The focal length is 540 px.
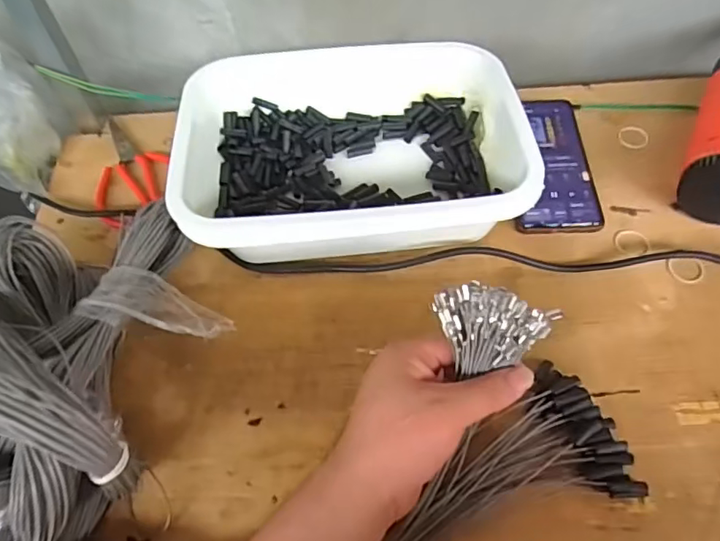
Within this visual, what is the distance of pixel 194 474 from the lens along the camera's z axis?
0.394 metres

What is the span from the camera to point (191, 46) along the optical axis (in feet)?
2.043

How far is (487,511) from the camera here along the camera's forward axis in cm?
36.2

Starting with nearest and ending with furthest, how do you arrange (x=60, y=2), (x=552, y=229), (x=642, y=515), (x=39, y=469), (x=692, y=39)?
(x=39, y=469) < (x=642, y=515) < (x=552, y=229) < (x=60, y=2) < (x=692, y=39)

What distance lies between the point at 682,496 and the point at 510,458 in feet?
0.382

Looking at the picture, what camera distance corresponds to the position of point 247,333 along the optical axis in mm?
449

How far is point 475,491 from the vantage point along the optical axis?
1.205 feet

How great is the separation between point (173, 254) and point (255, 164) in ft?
0.388

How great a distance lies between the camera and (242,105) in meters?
0.538

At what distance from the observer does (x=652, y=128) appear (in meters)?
0.554

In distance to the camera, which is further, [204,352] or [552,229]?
[552,229]

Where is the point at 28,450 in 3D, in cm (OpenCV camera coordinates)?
(-18.2, 9.9, 29.9)

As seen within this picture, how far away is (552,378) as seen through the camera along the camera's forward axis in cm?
40.8

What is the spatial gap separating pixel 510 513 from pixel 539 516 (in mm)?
19

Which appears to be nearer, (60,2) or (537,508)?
(537,508)

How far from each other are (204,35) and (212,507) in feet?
1.615

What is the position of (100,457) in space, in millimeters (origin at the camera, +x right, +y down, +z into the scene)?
(-151, 108, 316)

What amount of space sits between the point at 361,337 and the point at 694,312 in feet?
0.888

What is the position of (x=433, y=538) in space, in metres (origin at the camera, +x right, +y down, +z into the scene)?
(0.048, 0.175, 0.356)

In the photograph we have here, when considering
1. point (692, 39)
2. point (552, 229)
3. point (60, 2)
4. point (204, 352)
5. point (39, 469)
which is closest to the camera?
point (39, 469)

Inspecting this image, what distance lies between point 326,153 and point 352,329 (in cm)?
18.4

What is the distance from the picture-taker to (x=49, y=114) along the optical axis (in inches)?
22.80

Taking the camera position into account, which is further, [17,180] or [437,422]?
[17,180]
